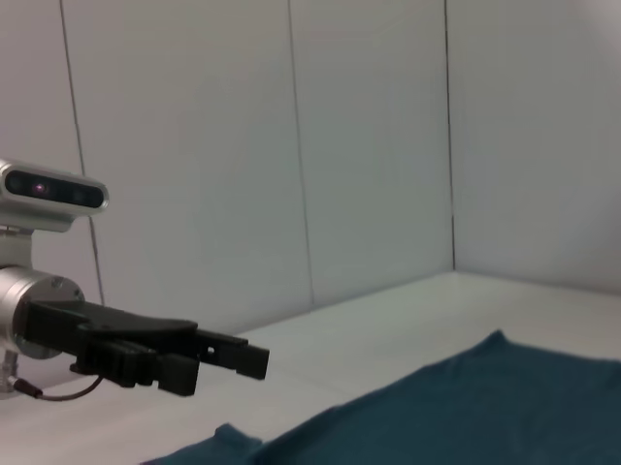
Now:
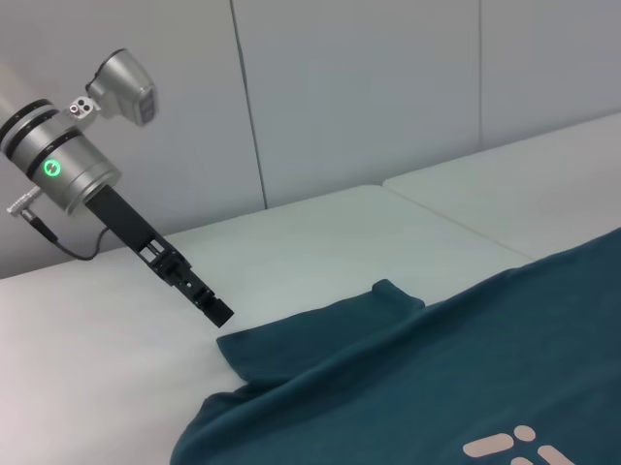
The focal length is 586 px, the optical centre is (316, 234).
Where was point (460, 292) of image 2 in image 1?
[293, 431]
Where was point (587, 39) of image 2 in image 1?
[393, 218]
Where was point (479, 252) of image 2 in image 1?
[312, 396]
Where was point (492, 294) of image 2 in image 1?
[321, 431]
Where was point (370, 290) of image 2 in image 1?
[213, 434]
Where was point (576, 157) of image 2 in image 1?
[391, 313]
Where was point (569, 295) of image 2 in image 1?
[383, 427]
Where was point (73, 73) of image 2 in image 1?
out of view
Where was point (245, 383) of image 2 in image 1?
out of view
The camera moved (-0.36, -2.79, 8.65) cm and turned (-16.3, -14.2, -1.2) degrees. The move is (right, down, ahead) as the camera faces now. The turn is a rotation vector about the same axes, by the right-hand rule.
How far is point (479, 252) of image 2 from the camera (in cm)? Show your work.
Match in image 1: (312, 396)
Lens distortion: small
With the camera's turn undone = (312, 396) rotated by (16.3, 14.2, 1.2) degrees = (457, 228)
Shift in y = 228 - 252 = -24 px
Pixels from centre = 228 - 234 = -6 px
Depth = (focal length * move down - pixels from centre * move ahead) / shift = (586 * (-2.79) - (-6) * 8.65) / (-24) = (-1634.94 - (-51.9)) / (-24) = -1583.04 / (-24) = 66.0 cm
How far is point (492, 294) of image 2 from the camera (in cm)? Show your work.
Match in image 1: (321, 431)
Lens distortion: small
With the camera's turn undone = (321, 431) rotated by (16.3, 14.2, 1.2) degrees = (464, 261)
Shift in y = 261 - 294 = -33 px
Pixels from centre = 261 - 234 = 27 px
Depth = (focal length * move down - pixels from centre * move ahead) / shift = (586 * (-2.79) - 27 * 8.65) / (-33) = (-1634.94 - 233.55) / (-33) = -1868.49 / (-33) = 56.6 cm
